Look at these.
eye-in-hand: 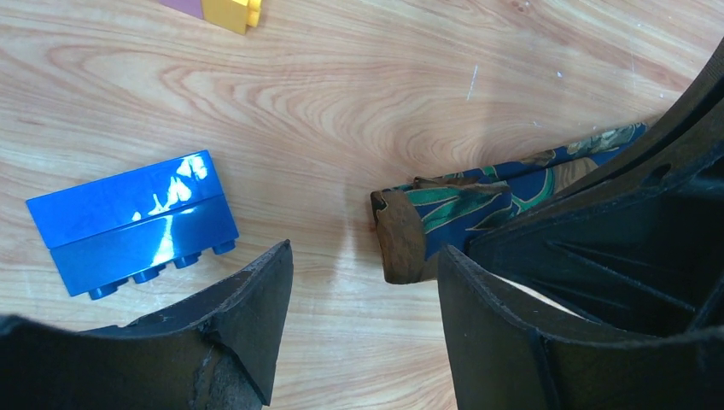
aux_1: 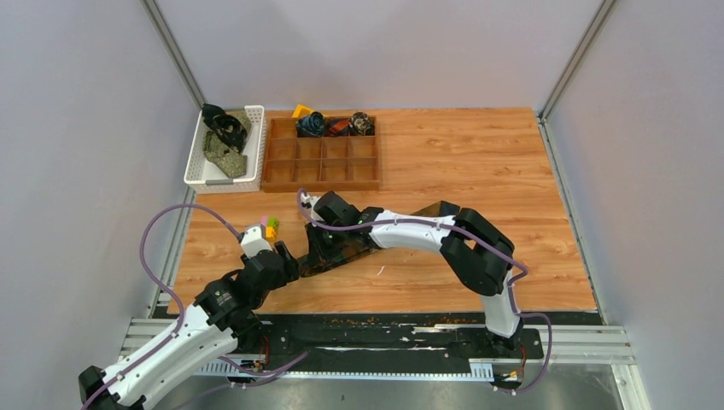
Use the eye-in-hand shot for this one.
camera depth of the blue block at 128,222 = 6 in
